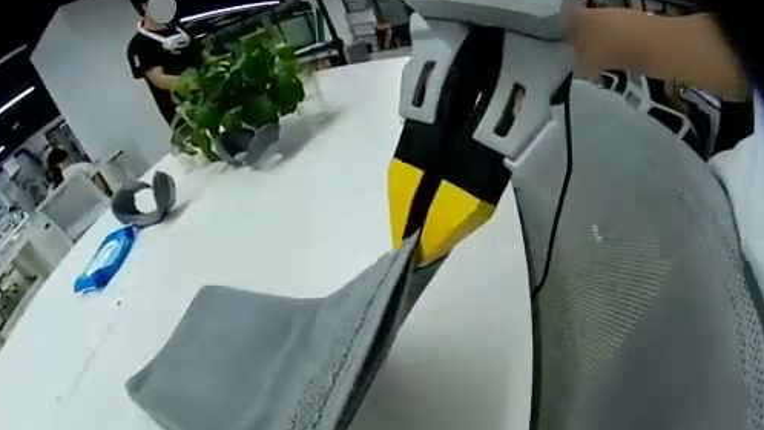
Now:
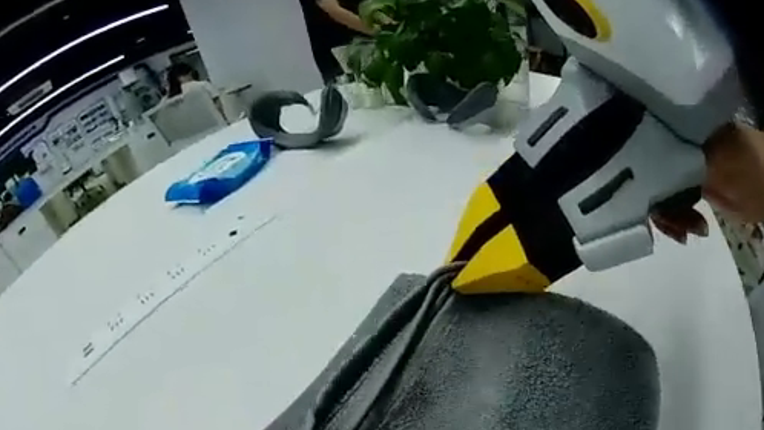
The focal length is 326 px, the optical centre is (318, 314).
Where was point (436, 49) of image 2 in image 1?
[228, 109]
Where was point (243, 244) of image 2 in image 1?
[128, 310]
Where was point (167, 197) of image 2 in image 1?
[76, 288]
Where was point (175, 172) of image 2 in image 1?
[76, 265]
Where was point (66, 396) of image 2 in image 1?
[54, 428]
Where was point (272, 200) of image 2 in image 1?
[137, 273]
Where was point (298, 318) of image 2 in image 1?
[153, 338]
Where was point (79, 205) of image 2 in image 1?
[0, 308]
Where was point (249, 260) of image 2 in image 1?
[128, 316]
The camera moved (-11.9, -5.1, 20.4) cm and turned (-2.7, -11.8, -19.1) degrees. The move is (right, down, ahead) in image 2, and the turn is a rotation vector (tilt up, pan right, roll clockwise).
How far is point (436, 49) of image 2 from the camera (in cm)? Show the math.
In image 1: (228, 109)
Lens distortion: too large to triangulate
Estimated depth ≈ 40.2 cm
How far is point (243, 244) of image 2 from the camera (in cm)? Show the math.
In image 1: (128, 310)
Lens distortion: too large to triangulate
Estimated depth ≈ 32.0 cm
